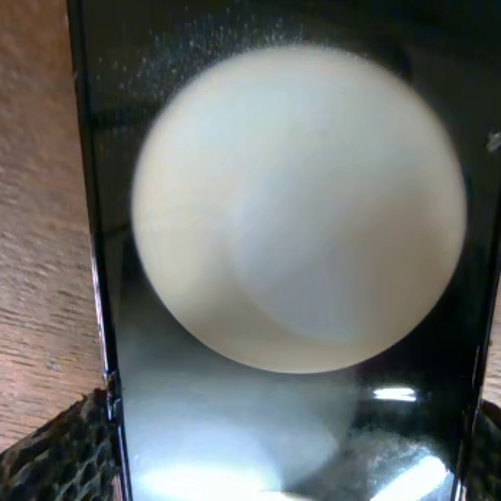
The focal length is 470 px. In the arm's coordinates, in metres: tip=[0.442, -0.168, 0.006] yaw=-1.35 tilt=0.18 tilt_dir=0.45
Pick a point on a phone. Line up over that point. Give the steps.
Phone: pixel (336, 444)
Spot straight below the gripper: (296, 412)
Error right in the picture: about 0.009 m
Error up in the picture: about -0.008 m
Picture right, in the arm's axes = (cos(yaw), sin(yaw)) = (cos(-1.35), sin(-1.35)) = (0.219, -0.976)
Picture up, in the arm's axes = (-sin(yaw), cos(yaw)) = (0.976, 0.219)
Move = error right * picture right + error up * picture up = 0.009 * (0.219, -0.976) + (-0.008) * (0.976, 0.219) = (-0.006, -0.011) m
New position = tip + move = (0.442, -0.168) + (-0.006, -0.011) = (0.436, -0.179) m
Distance to move = sqrt((-0.006)^2 + (-0.011)^2) = 0.013 m
Already lined up (within 0.02 m)? 0.013 < 0.02, so yes
